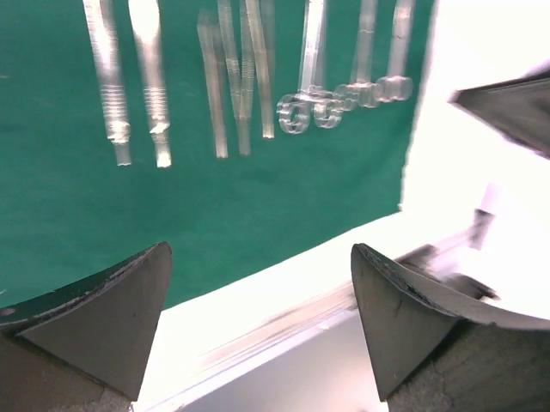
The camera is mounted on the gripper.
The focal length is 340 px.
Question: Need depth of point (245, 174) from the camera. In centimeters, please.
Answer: 33.8 centimeters

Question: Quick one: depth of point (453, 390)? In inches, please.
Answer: 2.6 inches

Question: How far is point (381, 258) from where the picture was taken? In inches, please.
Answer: 4.7 inches

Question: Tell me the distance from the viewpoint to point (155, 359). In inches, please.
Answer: 14.4 inches

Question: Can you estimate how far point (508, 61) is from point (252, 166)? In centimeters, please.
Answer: 53.1 centimeters

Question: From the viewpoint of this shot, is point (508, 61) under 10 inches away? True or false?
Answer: False

